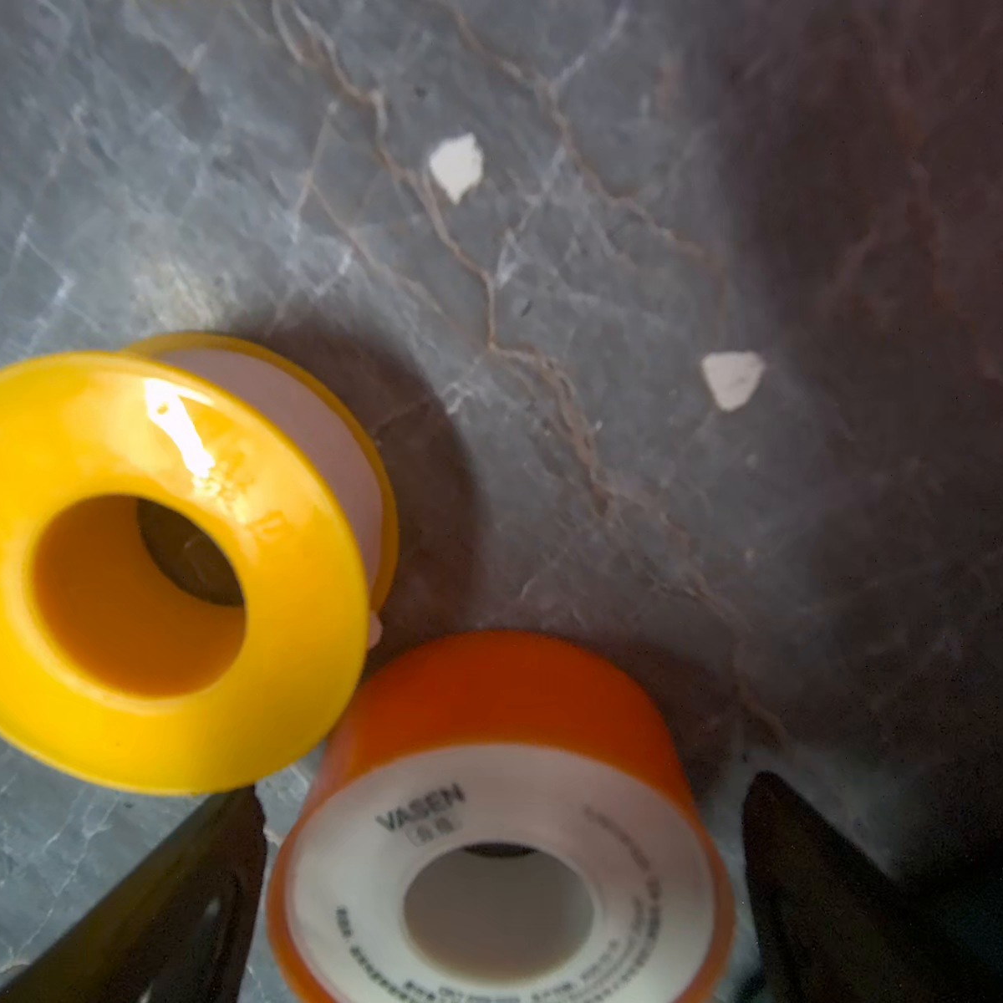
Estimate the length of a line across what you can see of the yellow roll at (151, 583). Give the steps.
True size ~ 5.7 cm
Edges: (111, 353), (188, 793)
Size in the image = sqrt((188 - 111)**2 + (793 - 353)**2) = 447 px
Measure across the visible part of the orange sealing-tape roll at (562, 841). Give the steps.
True size ~ 5.8 cm
Edges: (300, 817), (698, 817)
Size in the image = 698 - 300 = 398 px
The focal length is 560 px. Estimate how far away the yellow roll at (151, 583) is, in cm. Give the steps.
Depth = focal length * true size / size in the image = 560 * 5.7 / 447 = 7.1 cm
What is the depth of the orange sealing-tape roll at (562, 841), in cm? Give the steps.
Depth = focal length * true size / size in the image = 560 * 5.8 / 398 = 8.2 cm
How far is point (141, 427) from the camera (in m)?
0.064
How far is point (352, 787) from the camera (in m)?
0.081
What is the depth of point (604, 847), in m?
0.083
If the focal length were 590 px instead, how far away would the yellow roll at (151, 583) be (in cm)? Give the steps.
Depth = focal length * true size / size in the image = 590 * 5.7 / 447 = 7.5 cm
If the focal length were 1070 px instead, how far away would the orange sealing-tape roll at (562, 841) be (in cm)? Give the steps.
Depth = focal length * true size / size in the image = 1070 * 5.8 / 398 = 15.6 cm
